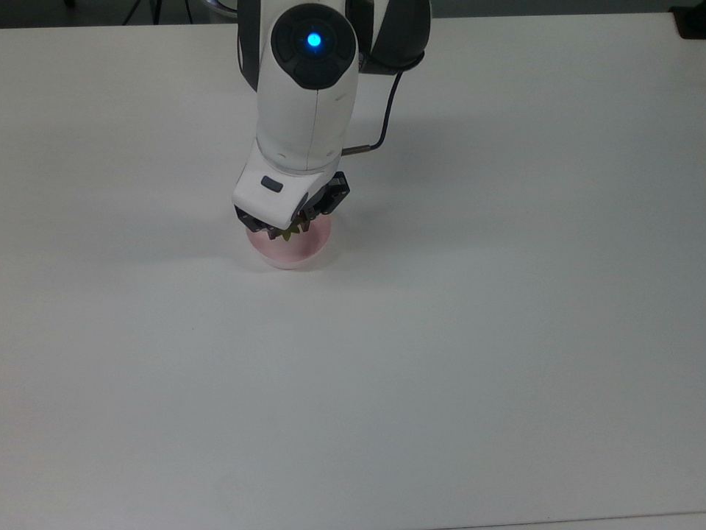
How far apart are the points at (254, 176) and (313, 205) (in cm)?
10.3
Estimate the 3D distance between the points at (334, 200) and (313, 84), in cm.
27.7
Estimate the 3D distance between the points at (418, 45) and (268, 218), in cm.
21.1
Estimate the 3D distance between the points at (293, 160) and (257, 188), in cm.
4.9
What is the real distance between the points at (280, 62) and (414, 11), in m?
0.150
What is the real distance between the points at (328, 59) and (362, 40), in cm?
9.1
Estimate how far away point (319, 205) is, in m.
0.804
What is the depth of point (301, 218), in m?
0.842
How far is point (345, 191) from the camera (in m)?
0.763
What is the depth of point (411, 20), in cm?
58.1
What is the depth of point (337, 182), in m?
0.763
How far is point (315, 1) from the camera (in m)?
0.547
